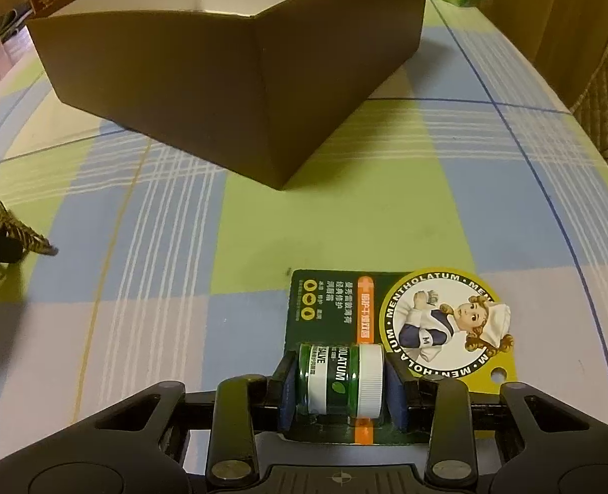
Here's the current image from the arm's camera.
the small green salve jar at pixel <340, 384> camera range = 11.8cm
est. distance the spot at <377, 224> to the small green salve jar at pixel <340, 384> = 11.9cm
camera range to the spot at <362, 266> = 20.2cm
